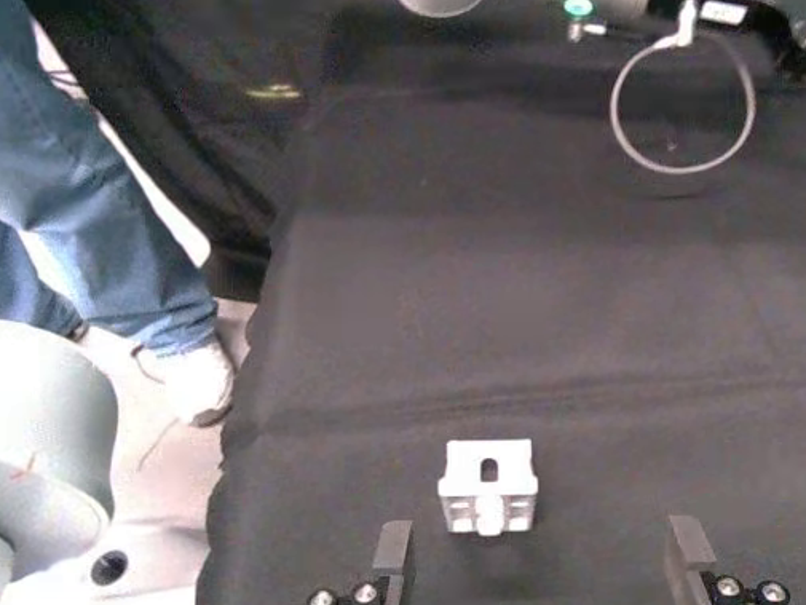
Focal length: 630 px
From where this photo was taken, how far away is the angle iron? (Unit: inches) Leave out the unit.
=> 8.9
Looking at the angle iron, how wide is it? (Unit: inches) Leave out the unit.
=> 1.4
